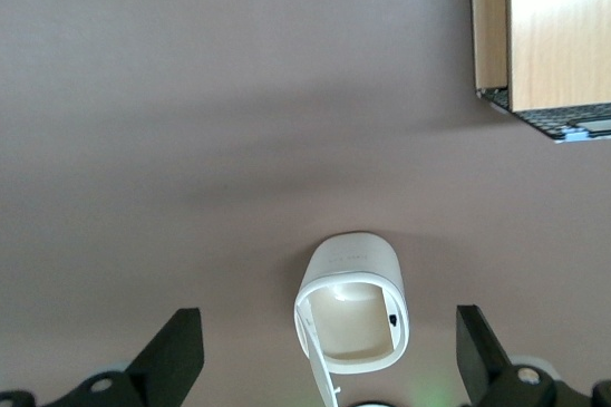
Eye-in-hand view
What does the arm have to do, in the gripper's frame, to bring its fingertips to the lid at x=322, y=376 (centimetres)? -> Roughly 3.9 centimeters left, 26.4 centimeters down and 33.8 centimeters forward.
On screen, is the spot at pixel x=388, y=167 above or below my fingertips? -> In the picture, the spot at pixel x=388, y=167 is above the fingertips.
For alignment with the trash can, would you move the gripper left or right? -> Left, no doubt.
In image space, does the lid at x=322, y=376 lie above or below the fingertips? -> In the photo, the lid at x=322, y=376 is below the fingertips.
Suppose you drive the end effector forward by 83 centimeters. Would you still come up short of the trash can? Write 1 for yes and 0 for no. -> 0
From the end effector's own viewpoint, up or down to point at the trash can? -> Move the hand down.
